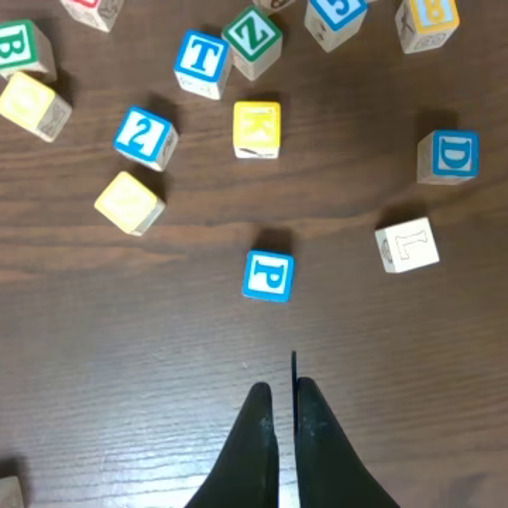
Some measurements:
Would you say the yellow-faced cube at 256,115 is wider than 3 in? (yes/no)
no
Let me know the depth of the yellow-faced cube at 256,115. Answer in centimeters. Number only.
30.0
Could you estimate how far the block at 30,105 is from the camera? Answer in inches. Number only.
11.6
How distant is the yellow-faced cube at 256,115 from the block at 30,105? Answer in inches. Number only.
5.8
